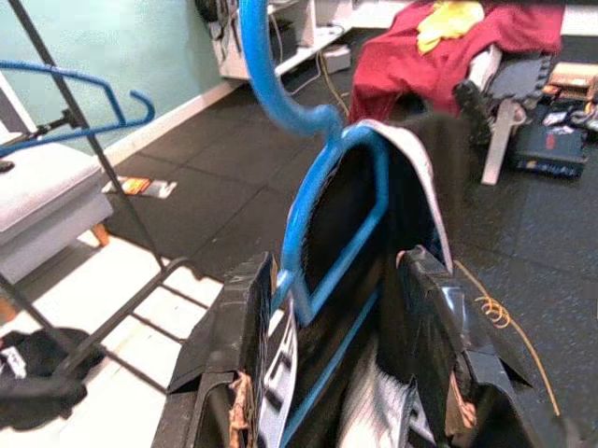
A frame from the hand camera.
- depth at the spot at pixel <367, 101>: 48 inches.
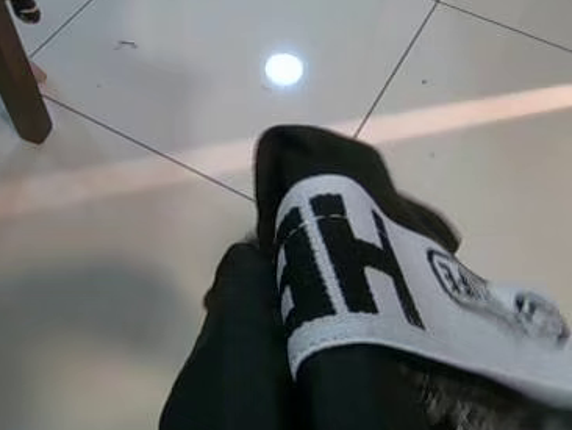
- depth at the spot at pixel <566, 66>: 44 inches.
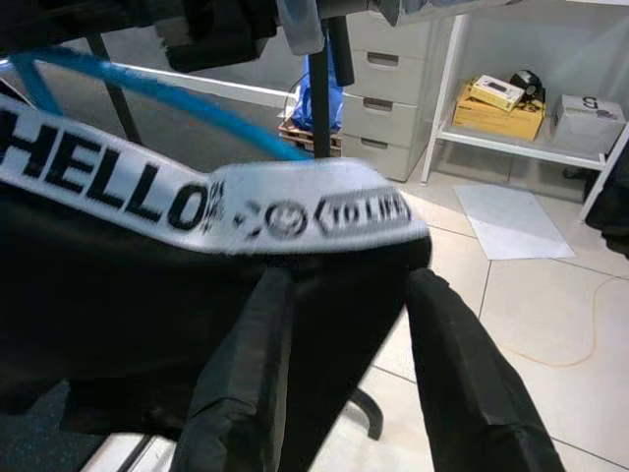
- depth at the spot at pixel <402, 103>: 51 inches.
